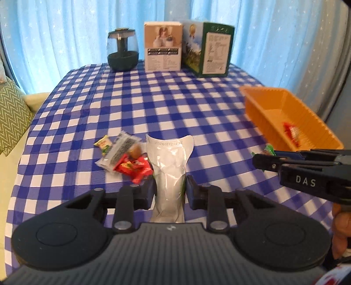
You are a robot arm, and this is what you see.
Input: Distance from the blue-and-white checked tabletop at (153, 98) to the point at (277, 101)?
Output: 37.7 centimetres
Input: Depth of the blue-and-white checked tabletop at (153, 98) from the viewer?
Output: 42.6 centimetres
Input: Give me the depth of the point at (139, 76).
Output: 54.6 centimetres
Input: Is the point at (188, 34) in excess of 80 centimetres from the lens? True or false?
Output: false
